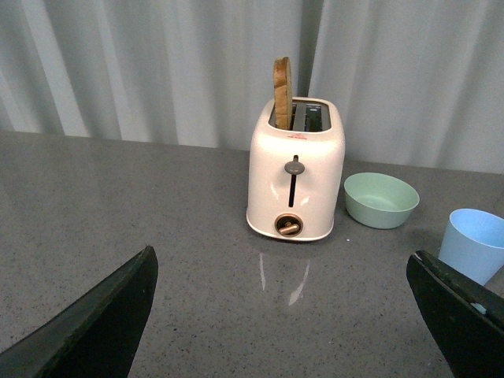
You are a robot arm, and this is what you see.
| the cup lateral side vs the fingertips | right |
| the cup forward offset from the jaw tips along the gripper's axis | 210 mm |
